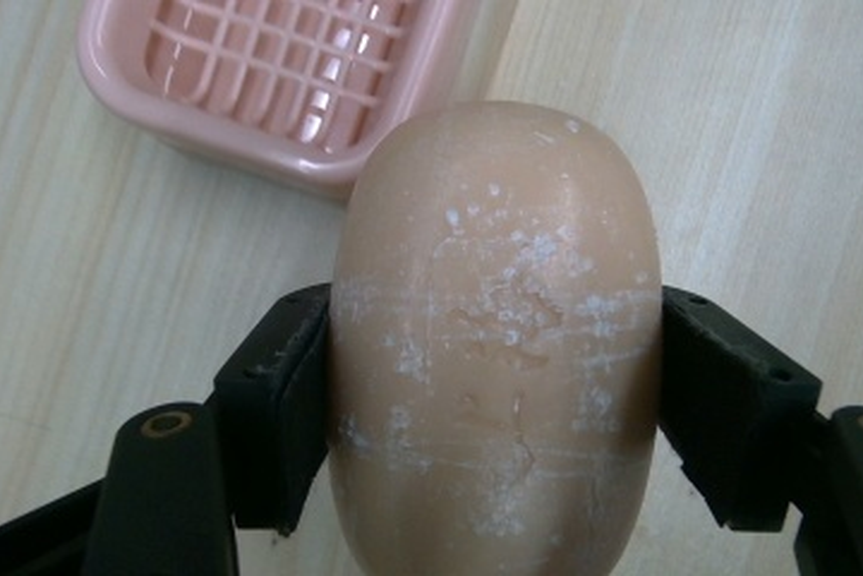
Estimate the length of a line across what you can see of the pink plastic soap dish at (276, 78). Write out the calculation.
Real size ≈ 7.9 cm
Edges: (101, 97), (437, 97)
Size in the image = 437 − 101 = 336 px
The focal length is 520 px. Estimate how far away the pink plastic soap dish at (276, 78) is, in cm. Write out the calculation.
Distance from the camera = focal length × real size ÷ size in the image = 520 × 7.9 ÷ 336 = 12.2 cm
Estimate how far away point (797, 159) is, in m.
0.151
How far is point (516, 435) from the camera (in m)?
0.074
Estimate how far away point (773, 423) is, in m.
0.067
